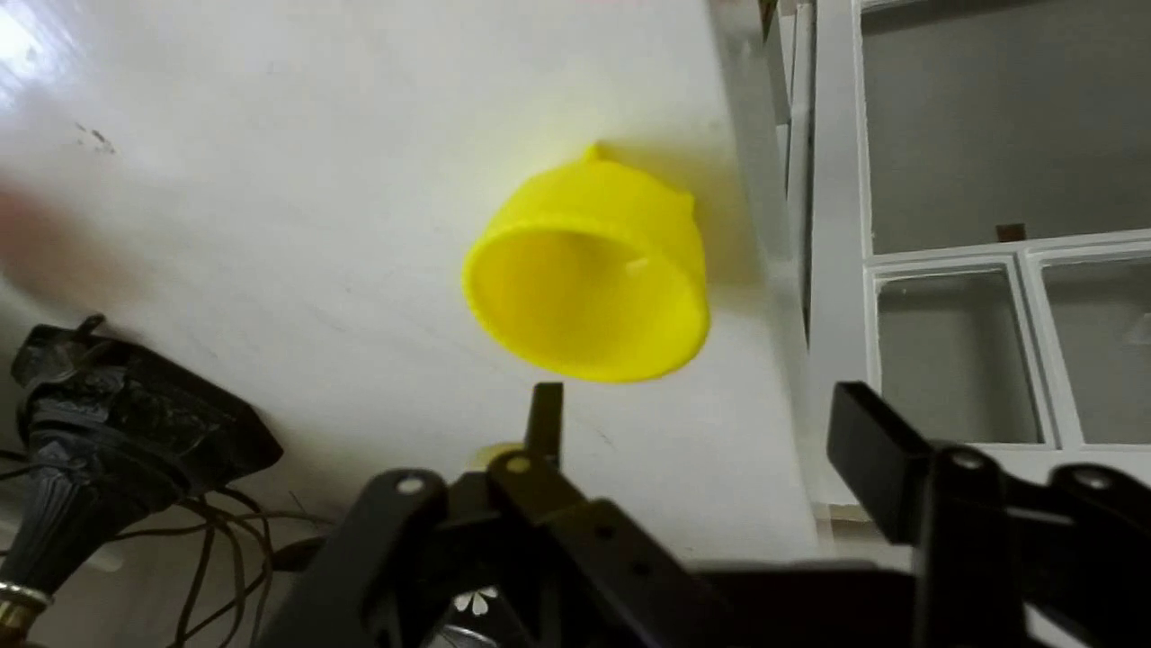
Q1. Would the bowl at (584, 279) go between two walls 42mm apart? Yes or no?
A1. no

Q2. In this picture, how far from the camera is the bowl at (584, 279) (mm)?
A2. 179mm

